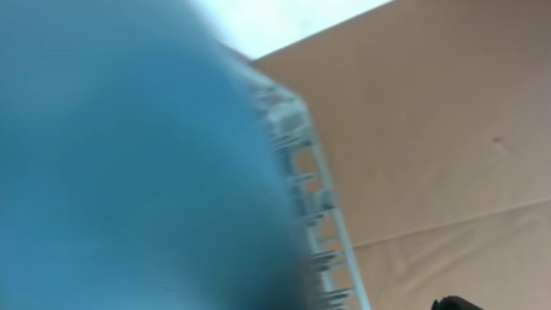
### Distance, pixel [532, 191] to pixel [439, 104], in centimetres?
Roughly 20.7 cm.

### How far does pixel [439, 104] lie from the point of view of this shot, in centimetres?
Estimated at 71.4 cm.

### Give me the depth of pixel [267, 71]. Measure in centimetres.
It's about 80.6 cm away.

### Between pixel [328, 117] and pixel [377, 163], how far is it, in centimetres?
12.8 cm

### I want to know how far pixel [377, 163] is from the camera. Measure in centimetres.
The camera is 74.8 cm from pixel [377, 163].

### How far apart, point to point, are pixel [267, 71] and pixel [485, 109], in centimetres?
Best guess: 40.1 cm.

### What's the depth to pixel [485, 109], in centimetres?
Roughly 68.9 cm.

